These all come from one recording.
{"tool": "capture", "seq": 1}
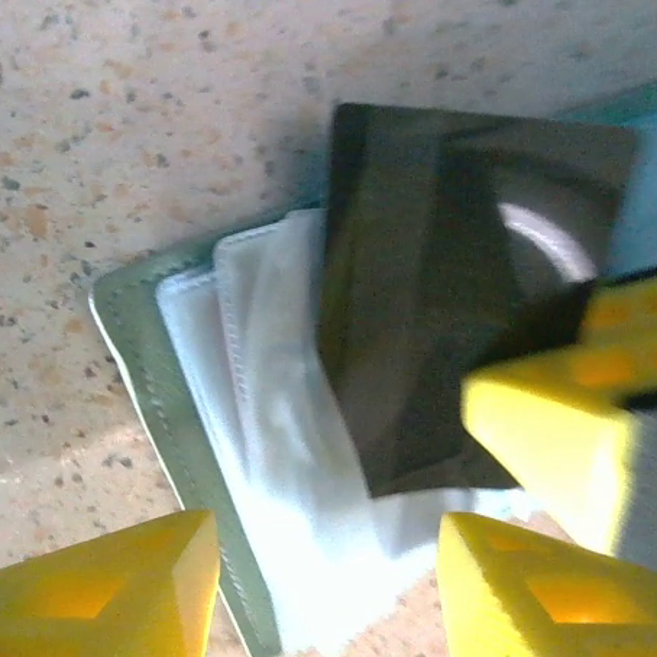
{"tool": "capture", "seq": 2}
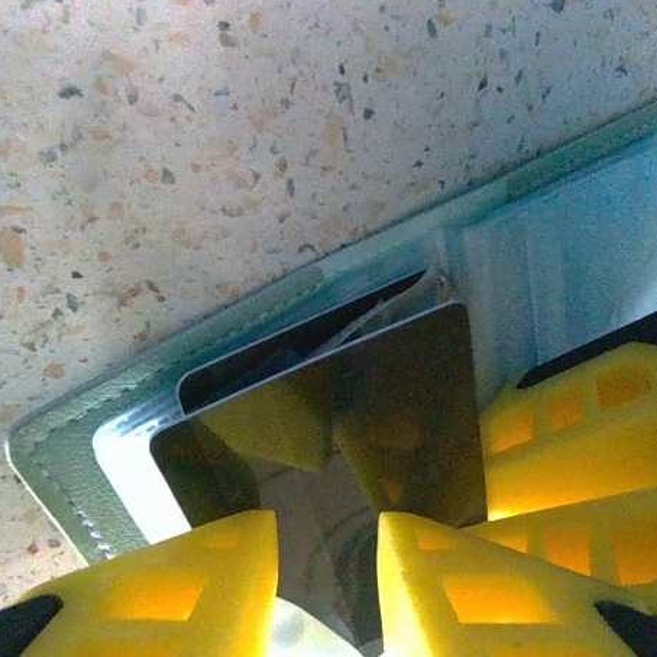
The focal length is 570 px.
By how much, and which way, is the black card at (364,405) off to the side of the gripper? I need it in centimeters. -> About 0.6 cm right, I think.
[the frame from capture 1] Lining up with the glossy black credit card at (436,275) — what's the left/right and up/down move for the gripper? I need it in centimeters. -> The move is 2.0 cm right and 3.3 cm up.
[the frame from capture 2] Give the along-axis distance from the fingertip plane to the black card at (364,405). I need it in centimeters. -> Roughly 0.9 cm ahead of the tips.
